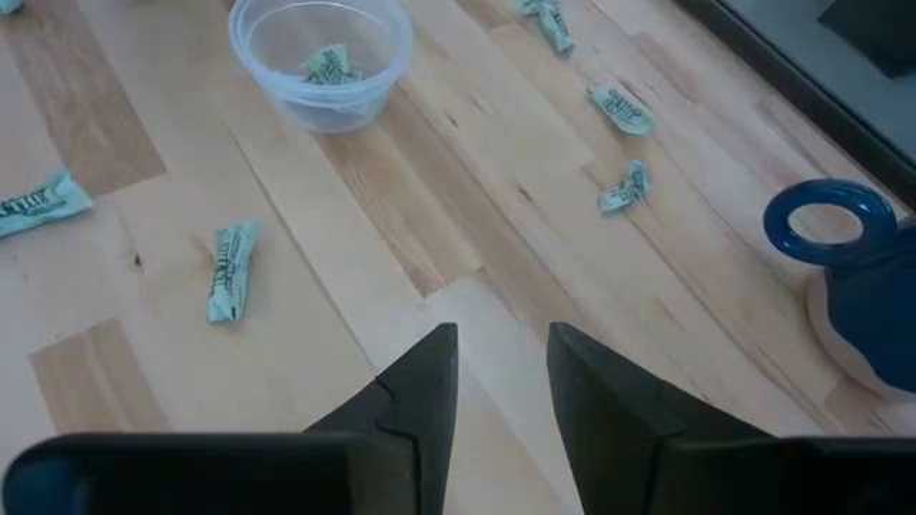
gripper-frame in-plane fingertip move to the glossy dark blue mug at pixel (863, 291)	23.5 cm to the right, then 6.0 cm down.
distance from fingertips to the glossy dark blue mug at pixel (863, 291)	29.2 cm.
